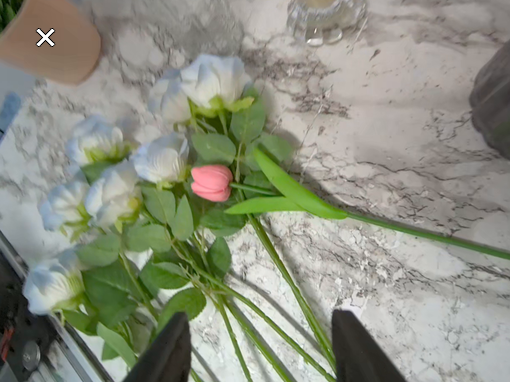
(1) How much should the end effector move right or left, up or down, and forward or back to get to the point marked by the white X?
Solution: 11.0 inches left, 2.7 inches up and 13.4 inches forward
